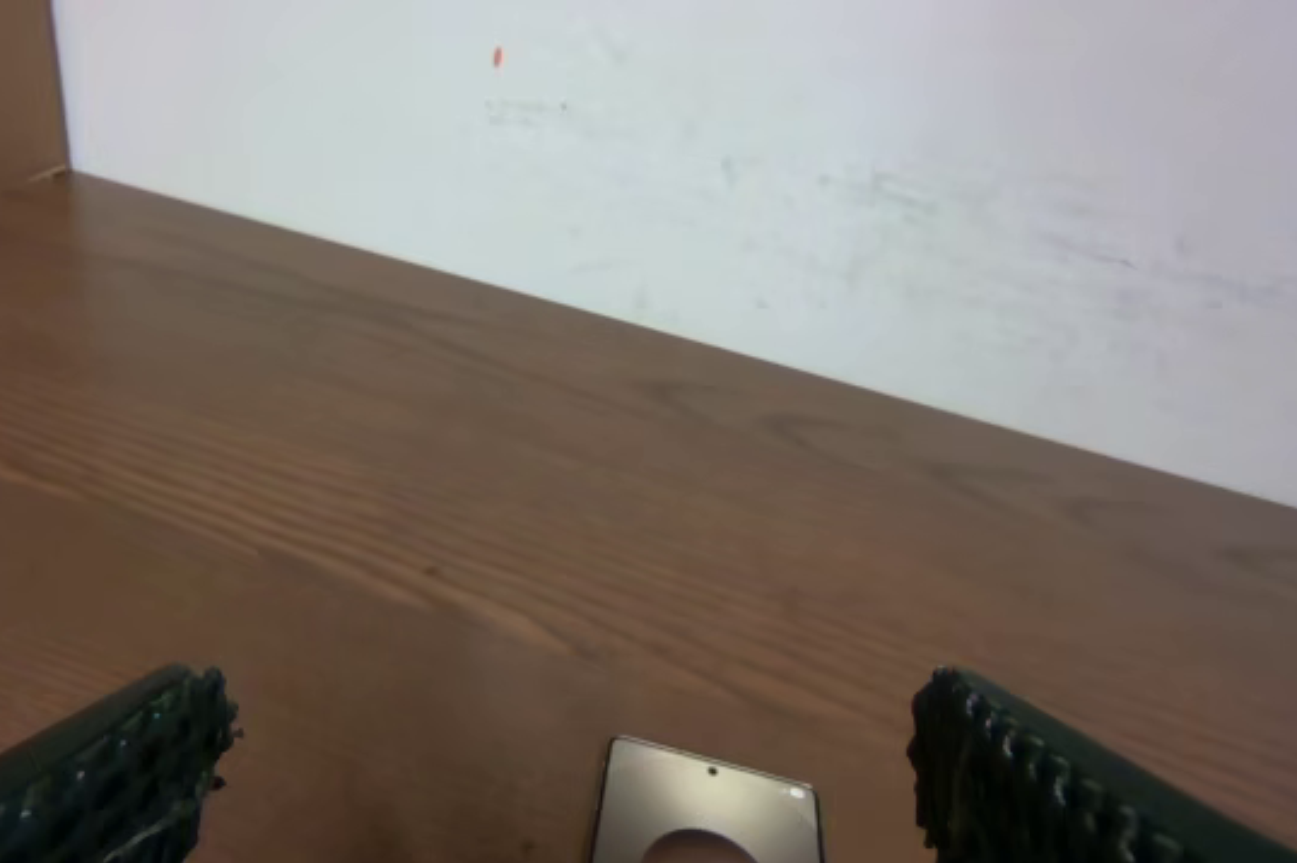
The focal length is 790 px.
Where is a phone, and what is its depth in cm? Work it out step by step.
Location: (697, 811)
Endpoints: (599, 801), (818, 801)
Size in the image = 818 - 599 = 219 px
Actual size ≈ 7.8 cm
Depth = focal length × actual size / size in the image = 790 × 7.8 / 219 = 28.1 cm
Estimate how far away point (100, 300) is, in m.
0.483
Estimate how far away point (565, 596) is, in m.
0.351
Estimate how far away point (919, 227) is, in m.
0.551
